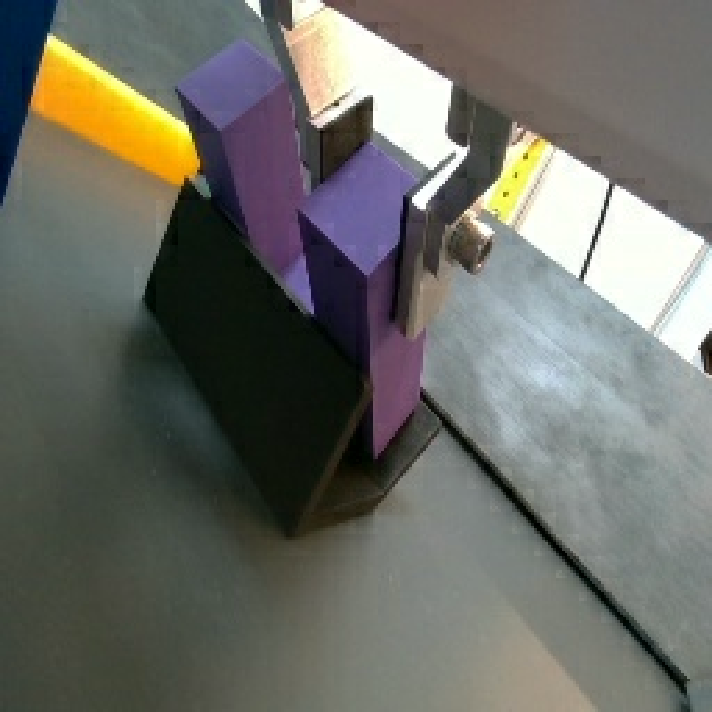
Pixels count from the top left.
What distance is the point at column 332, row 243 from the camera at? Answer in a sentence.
Measured from the camera, the point at column 332, row 243 is 5 inches away.

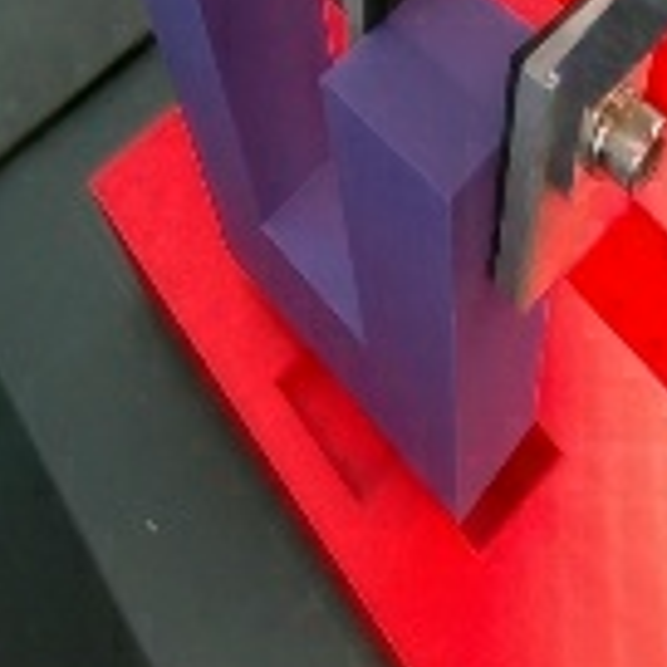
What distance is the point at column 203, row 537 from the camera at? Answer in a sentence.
Measured from the camera, the point at column 203, row 537 is 11 inches away.

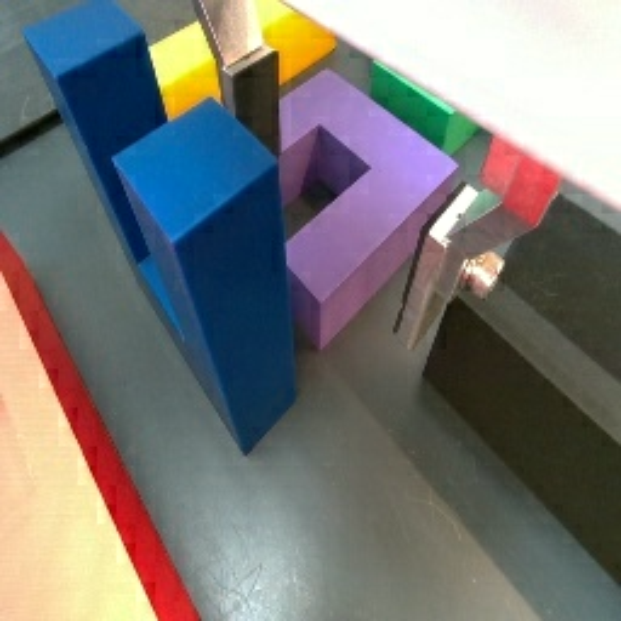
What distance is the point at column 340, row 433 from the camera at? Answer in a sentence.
Measured from the camera, the point at column 340, row 433 is 7 inches away.

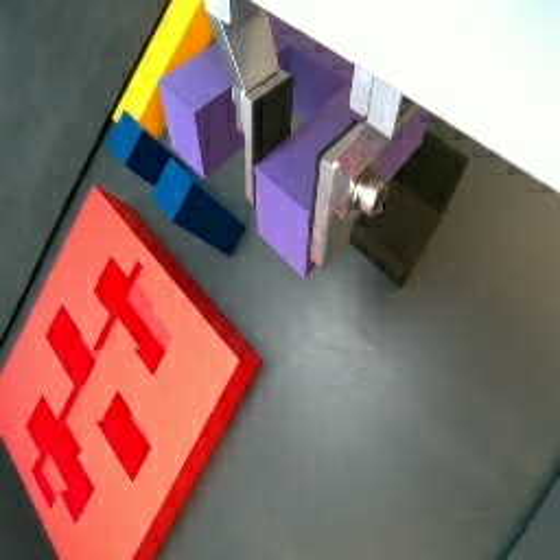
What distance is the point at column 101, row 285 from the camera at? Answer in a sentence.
Measured from the camera, the point at column 101, row 285 is 14 inches away.

